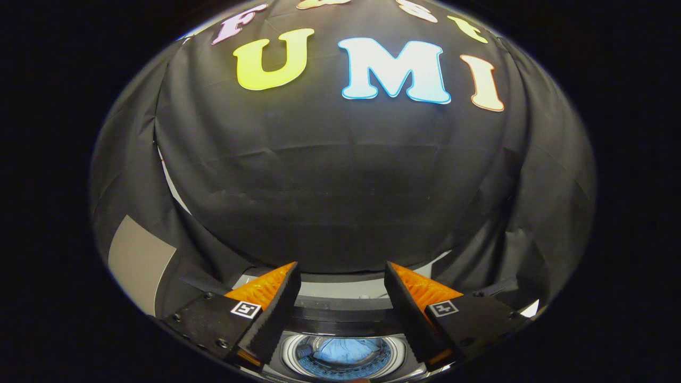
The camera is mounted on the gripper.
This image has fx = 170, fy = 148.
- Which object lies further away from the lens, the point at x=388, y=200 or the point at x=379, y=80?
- The point at x=388, y=200, I'd say.
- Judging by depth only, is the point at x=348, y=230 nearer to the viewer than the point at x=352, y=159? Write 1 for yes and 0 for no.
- 0
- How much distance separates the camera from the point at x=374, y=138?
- Close to 0.563 m.
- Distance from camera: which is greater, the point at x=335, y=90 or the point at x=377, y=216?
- It's the point at x=377, y=216.
